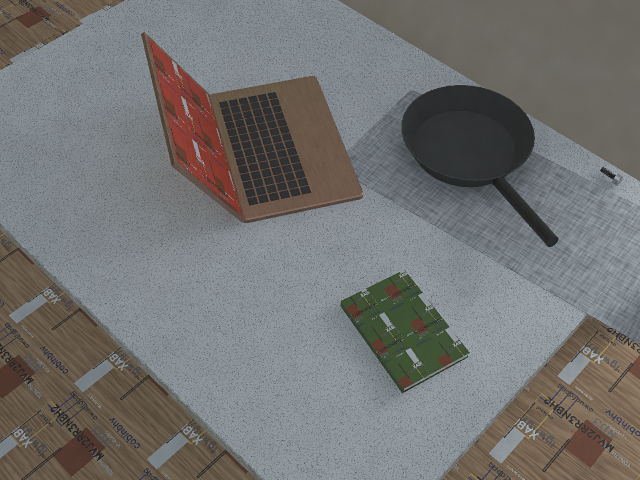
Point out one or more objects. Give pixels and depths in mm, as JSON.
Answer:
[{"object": "book", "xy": [404, 330], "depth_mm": 1298}]

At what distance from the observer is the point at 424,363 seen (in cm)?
126.4

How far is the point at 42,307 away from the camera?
221.4 cm

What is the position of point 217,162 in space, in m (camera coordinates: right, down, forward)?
(-0.177, -0.134, 1.452)

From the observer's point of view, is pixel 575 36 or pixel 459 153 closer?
pixel 459 153

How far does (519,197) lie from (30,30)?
2.10 metres

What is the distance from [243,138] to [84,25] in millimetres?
486

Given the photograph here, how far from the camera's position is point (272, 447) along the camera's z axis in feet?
3.93

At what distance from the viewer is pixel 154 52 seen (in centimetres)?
145.3

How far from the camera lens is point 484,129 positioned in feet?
5.17

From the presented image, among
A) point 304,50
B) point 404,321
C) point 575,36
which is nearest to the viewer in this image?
point 404,321

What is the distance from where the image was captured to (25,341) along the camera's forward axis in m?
2.15

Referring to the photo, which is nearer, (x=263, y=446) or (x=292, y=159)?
(x=263, y=446)

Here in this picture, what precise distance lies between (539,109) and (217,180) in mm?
992

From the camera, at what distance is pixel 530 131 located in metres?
1.52

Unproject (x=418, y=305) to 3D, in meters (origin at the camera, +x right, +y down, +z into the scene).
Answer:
(0.155, 0.103, 1.326)

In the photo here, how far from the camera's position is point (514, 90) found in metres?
2.08

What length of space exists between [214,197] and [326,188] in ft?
0.70
